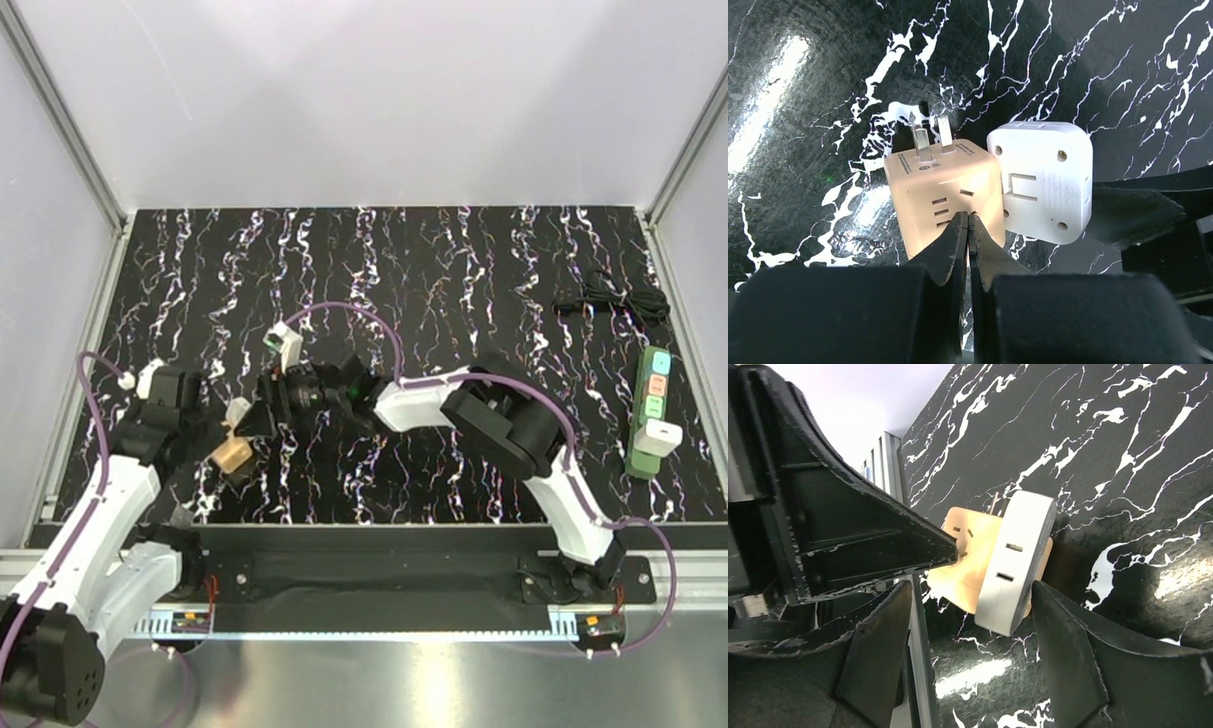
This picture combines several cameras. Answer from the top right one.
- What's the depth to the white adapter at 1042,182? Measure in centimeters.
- 15.3 cm
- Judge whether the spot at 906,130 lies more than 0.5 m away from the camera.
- nope
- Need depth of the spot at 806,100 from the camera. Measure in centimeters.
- 16.1 cm
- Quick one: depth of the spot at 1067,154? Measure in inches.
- 5.6 in
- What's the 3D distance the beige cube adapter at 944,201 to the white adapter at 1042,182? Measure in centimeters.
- 5.2 cm
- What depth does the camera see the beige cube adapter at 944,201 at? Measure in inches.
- 5.8 in
